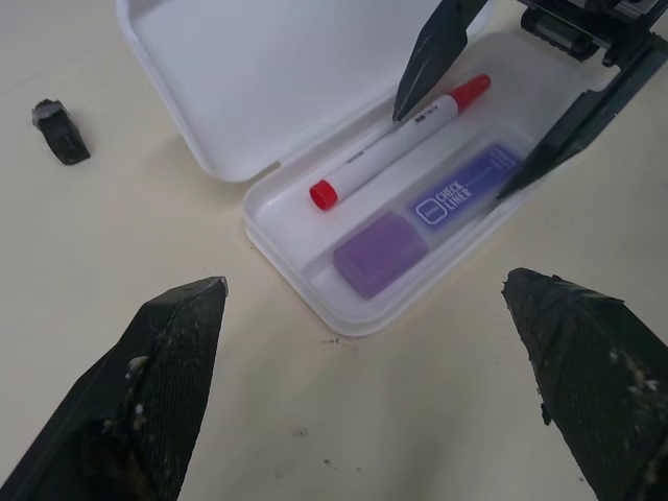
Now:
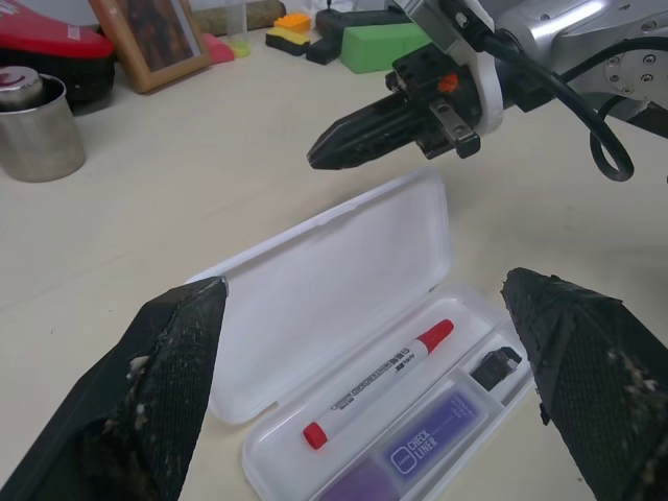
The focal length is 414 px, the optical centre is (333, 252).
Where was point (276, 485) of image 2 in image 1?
[282, 246]
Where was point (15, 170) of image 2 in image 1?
out of view
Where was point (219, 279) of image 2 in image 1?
on the gripper
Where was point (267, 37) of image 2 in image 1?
out of view
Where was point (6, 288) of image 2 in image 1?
out of view
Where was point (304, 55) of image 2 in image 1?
out of view
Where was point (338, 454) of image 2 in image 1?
[353, 213]
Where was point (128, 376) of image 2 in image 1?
on the gripper
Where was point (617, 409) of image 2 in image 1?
on the gripper
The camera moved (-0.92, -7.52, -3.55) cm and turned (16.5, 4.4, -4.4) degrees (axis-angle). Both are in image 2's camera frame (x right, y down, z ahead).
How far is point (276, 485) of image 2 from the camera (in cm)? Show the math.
In image 1: (282, 246)
Lens distortion: small
Without the rotation = (282, 246) rotated by (-16.5, -4.4, 4.4) degrees = (243, 363)
Disparity in y = 363 - 485 = -122 px
Pixels from centre = 363 - 252 = 111 px
Depth = (focal length · move down - pixels from centre · move ahead) / disparity = (414 · (-7.52) - 111 · (-3.55)) / (-122) = (-3113.28 - (-394.05)) / (-122) = -2719.23 / (-122) = 22.3 cm
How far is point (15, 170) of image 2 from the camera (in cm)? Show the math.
In image 1: out of view, so can't triangulate
Depth by eye ≈ 37.1 cm
